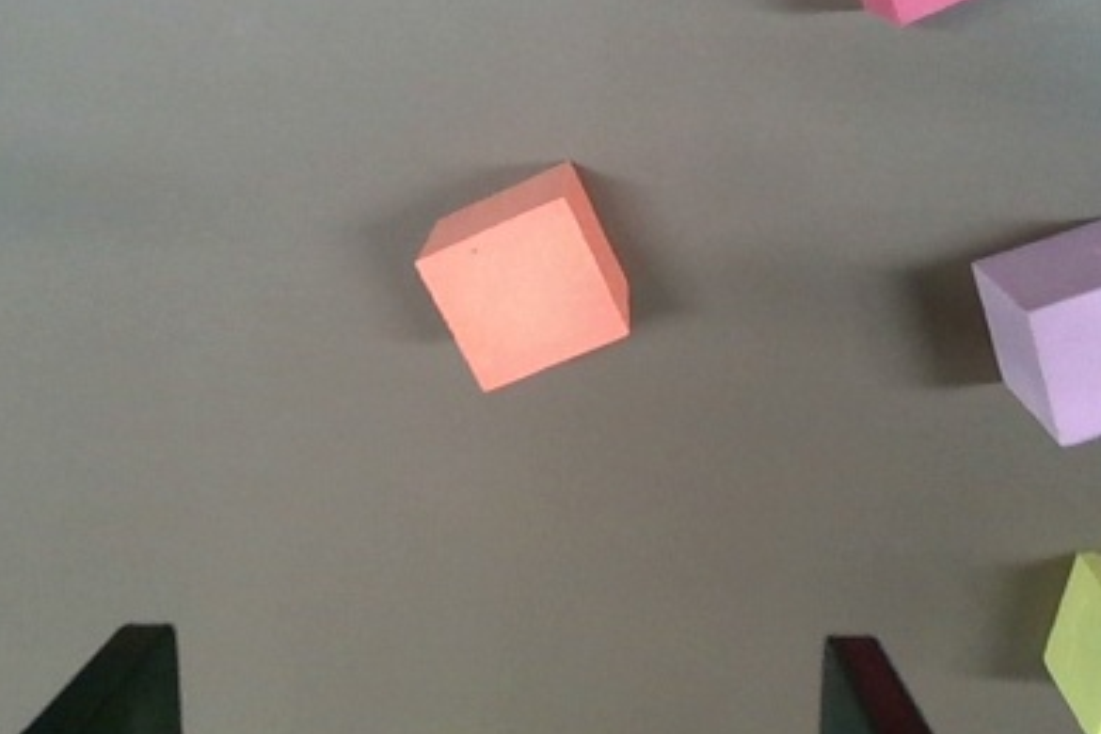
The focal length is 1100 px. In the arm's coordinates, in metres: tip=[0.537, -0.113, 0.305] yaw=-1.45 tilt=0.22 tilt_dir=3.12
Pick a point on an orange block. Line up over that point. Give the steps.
Orange block: at (520, 272)
Where the gripper would land: (562, 242)
Gap right in the picture ≈ -0.015 m
Gap up in the picture ≈ -0.011 m
Picture right, in the arm's axes = (cos(yaw), sin(yaw)) = (cos(-1.45), sin(-1.45)) = (0.121, -0.993)
Picture up, in the arm's axes = (-sin(yaw), cos(yaw)) = (0.993, 0.121)
Move = gap right · picture right + gap up · picture up = -0.015 · (0.121, -0.993) + (-0.011) · (0.993, 0.121) = (-0.013, 0.014) m
Target = tip + move = (0.537, -0.113) + (-0.013, 0.014) = (0.524, -0.099) m
Distance to move = √((-0.013)² + 0.014²) = 0.019 m
Lined up before the move (within 0.02 m)? 0.019 < 0.02, so yes
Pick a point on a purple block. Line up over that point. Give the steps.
Purple block: at (1091, 306)
Where the gripper would land: (562, 242)
Gap right in the picture ≈ 0.195 m
Gap up in the picture ≈ -0.025 m
Picture right, in the arm's axes = (cos(yaw), sin(yaw)) = (cos(-1.45), sin(-1.45)) = (0.121, -0.993)
Picture up, in the arm's axes = (-sin(yaw), cos(yaw)) = (0.993, 0.121)
Move = gap right · picture right + gap up · picture up = 0.195 · (0.121, -0.993) + (-0.025) · (0.993, 0.121) = (-0.001, -0.197) m
Target = tip + move = (0.537, -0.113) + (-0.001, -0.197) = (0.536, -0.310) m
Distance to move = √((-0.001)² + (-0.197)²) = 0.197 m
Lined up before the move (within 0.02 m)? 0.197 ≥ 0.02, so no
